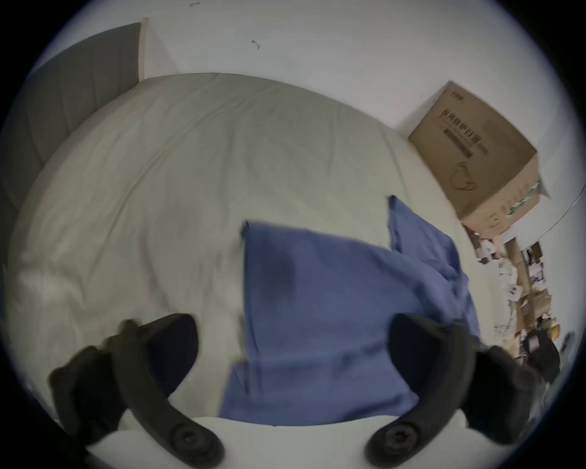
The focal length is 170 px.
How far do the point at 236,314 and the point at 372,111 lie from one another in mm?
1000

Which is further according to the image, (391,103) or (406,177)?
(391,103)

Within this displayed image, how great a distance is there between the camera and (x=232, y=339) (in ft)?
0.46

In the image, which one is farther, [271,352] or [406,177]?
[406,177]

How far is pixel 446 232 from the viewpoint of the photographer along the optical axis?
0.37 m

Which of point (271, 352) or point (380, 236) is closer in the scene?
point (271, 352)

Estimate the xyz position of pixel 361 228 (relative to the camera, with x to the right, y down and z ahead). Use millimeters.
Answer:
(105, -10, 254)

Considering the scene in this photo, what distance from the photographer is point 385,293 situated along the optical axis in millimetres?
212

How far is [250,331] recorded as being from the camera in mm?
147

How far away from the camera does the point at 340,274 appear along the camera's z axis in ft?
0.67

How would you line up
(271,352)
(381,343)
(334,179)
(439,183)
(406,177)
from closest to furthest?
(271,352), (381,343), (334,179), (406,177), (439,183)

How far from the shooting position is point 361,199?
29.0 cm

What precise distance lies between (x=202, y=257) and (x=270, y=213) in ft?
0.32

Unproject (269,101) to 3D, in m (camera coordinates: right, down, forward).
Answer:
(-0.068, -0.389, 0.403)

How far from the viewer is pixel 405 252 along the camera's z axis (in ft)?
0.85

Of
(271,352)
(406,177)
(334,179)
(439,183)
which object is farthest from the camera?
(439,183)

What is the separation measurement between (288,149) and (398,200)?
25.7 cm

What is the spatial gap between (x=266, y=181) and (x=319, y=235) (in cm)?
10.8

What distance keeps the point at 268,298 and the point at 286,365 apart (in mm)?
72

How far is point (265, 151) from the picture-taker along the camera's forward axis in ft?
0.90

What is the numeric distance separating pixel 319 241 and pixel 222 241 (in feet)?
0.38

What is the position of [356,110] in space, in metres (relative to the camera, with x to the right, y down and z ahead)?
(0.288, -0.572, 0.631)

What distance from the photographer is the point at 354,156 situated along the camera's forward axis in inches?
14.36
